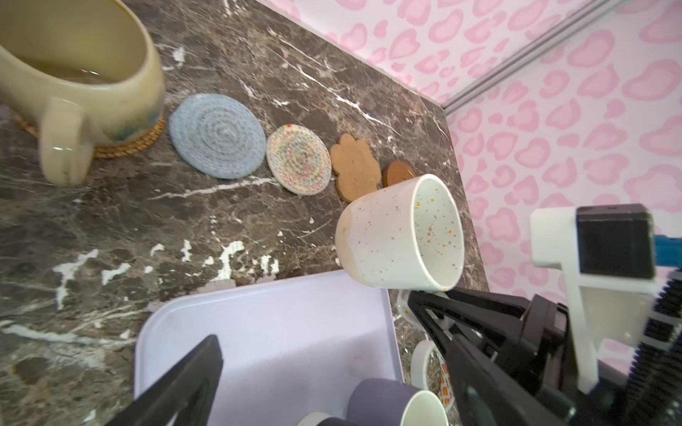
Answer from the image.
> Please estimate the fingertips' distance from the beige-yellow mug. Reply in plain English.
31.3 centimetres.
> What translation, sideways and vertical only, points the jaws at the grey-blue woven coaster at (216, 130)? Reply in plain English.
Correction is 13.5 centimetres left and 4.1 centimetres up.
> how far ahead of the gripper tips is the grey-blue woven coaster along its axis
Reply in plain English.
Something like 23.9 centimetres.
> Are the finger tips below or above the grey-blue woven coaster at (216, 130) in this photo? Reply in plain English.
In the photo, the finger tips are below the grey-blue woven coaster at (216, 130).
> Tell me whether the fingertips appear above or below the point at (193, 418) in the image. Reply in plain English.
The fingertips appear above the point at (193, 418) in the image.
